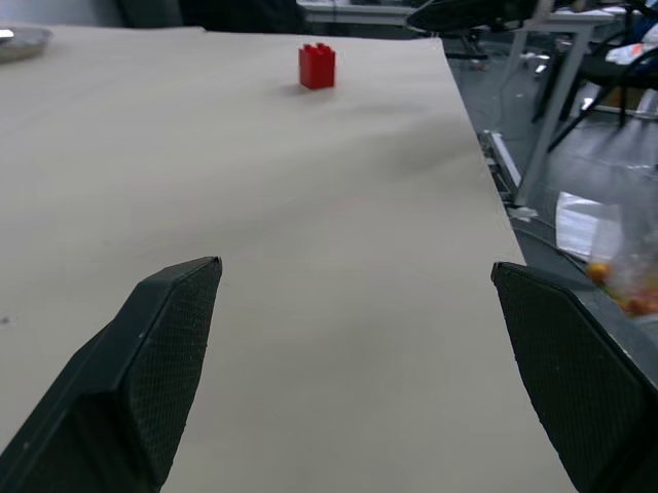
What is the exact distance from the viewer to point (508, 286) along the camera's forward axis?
95mm

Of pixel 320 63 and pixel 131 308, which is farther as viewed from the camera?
pixel 320 63

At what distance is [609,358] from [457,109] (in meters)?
0.402

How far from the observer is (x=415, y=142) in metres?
0.356

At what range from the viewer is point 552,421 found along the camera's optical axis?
75 millimetres

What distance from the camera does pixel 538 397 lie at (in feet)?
0.263

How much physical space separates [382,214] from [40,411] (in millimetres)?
229

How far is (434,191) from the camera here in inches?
11.43

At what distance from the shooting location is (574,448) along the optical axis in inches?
2.72

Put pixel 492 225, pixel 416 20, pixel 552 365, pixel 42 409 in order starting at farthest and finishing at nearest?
pixel 416 20
pixel 492 225
pixel 552 365
pixel 42 409

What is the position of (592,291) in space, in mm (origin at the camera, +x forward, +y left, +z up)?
(75, -49, -8)

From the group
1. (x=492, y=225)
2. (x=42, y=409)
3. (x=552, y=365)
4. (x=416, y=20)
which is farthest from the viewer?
(x=416, y=20)

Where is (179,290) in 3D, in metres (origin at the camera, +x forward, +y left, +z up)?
(0.076, 0.028, -0.008)

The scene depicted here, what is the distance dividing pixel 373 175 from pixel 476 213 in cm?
8.1

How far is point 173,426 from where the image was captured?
0.231 feet

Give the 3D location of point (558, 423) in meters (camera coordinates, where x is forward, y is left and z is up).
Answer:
(0.073, -0.042, -0.032)

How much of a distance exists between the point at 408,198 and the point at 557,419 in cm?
21.9

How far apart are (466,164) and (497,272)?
0.789 ft

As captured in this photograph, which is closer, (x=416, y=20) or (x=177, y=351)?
(x=177, y=351)

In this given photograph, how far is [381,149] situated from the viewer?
344 mm

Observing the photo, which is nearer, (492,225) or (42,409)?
(42,409)

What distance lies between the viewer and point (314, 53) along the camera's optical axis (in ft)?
1.484
